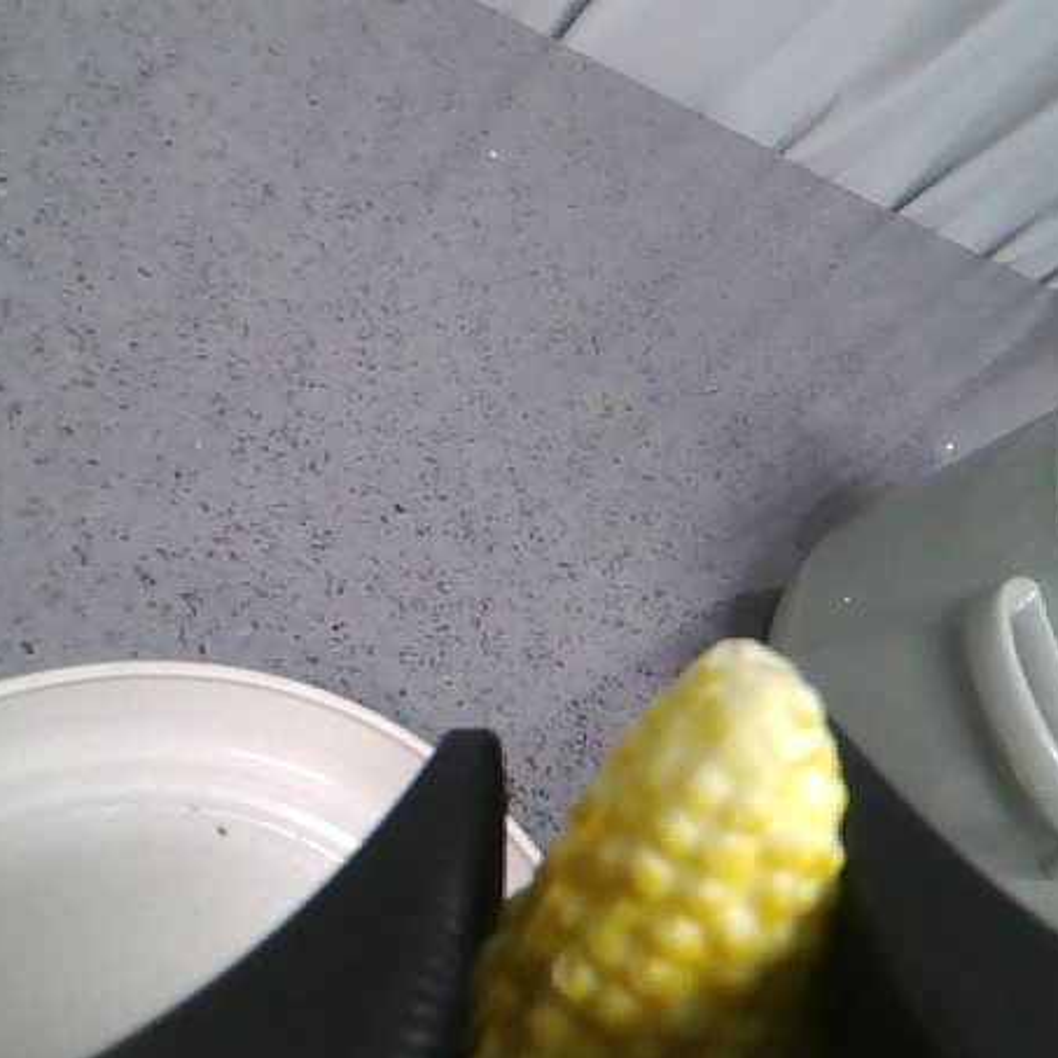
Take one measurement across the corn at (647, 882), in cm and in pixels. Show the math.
Actual size ≈ 2.1 cm
Opposite edges: (539, 874), (832, 897)
Size in the image = √((832 - 539)² + (897 - 874)²) = 294 px
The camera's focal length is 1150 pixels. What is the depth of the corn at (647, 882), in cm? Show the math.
Depth = focal length · actual size / size in the image = 1150 · 2.1 / 294 = 8.2 cm
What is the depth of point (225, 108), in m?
0.376
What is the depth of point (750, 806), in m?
0.083
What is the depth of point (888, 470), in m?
0.566
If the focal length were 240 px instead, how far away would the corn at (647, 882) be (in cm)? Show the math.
Depth = focal length · actual size / size in the image = 240 · 2.1 / 294 = 1.7 cm
